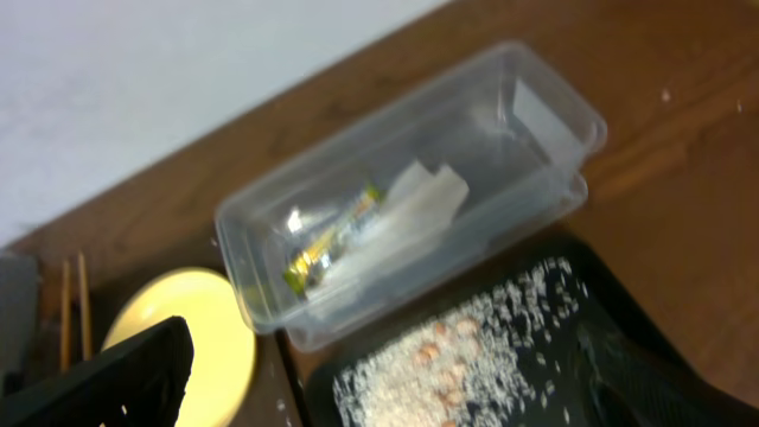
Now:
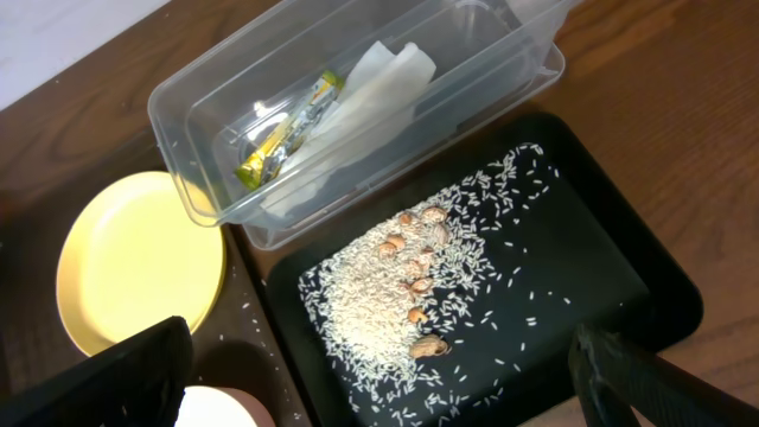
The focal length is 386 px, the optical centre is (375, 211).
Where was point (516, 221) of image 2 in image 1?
[548, 338]
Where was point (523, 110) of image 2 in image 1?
[550, 229]
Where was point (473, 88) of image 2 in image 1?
[504, 212]
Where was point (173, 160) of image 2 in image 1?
[232, 263]
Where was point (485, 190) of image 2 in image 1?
[516, 304]
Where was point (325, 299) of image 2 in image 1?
[359, 405]
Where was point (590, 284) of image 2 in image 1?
hidden
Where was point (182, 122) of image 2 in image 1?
[241, 230]
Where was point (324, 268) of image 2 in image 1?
[359, 373]
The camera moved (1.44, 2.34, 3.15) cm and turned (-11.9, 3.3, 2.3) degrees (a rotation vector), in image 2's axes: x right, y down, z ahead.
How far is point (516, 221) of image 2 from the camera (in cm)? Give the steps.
Same point in image 1: (548, 338)
Lens distortion: small
Without the rotation = (548, 338) rotated by (11.9, -3.3, -2.3) degrees = (518, 246)
Shift in y = 246 - 221 = 25 px
Pixels from centre = 246 - 211 = 35 px
Depth = (focal length * move down - pixels from centre * move ahead) / shift = (386 * 2.34 - 35 * 3.15) / 25 = (903.24 - 110.25) / 25 = 792.99 / 25 = 31.7 cm
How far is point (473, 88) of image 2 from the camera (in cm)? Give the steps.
Same point in image 1: (504, 212)
Lens distortion: small
Without the rotation = (504, 212) rotated by (11.9, -3.3, -2.3) degrees = (481, 127)
Shift in y = 127 - 88 = 39 px
Pixels from centre = 127 - 211 = -84 px
Depth = (focal length * move down - pixels from centre * move ahead) / shift = (386 * 2.34 - (-84) * 3.15) / 39 = (903.24 - (-264.6)) / 39 = 1167.84 / 39 = 29.9 cm
